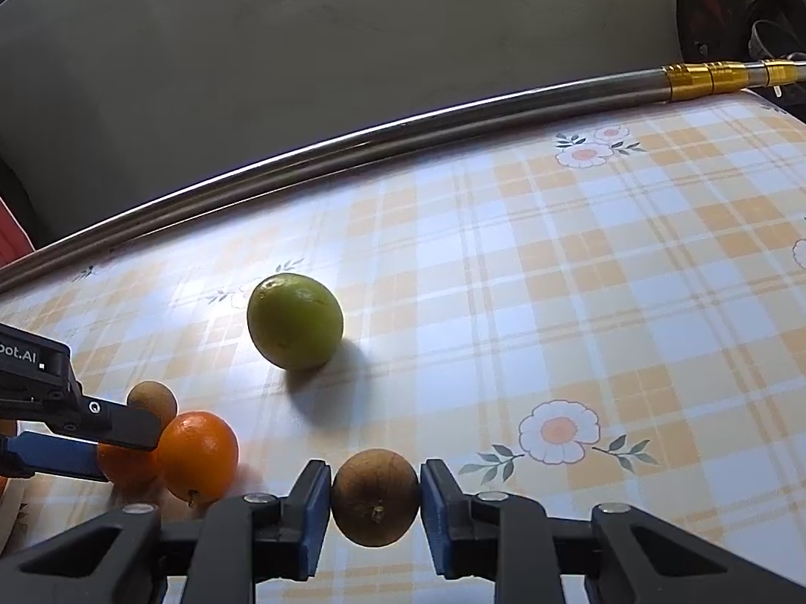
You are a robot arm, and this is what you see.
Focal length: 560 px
To make 'the brown kiwi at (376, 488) is ___ the camera than the green fruit at (293, 316)' false, which would you put in the blank, farther from or closer to?
farther from
Trimming the image from the top edge downward, which of the green fruit at (293, 316) or the brown kiwi stays visible longer?
the brown kiwi
If your eyes travel up the frame, which of the brown kiwi or the green fruit at (293, 316) is the final one they meet?
the green fruit
If a photographer sorted just the green fruit at (293, 316) and the brown kiwi into near and far layers, would the green fruit at (293, 316) go in the background or the foreground?
the background
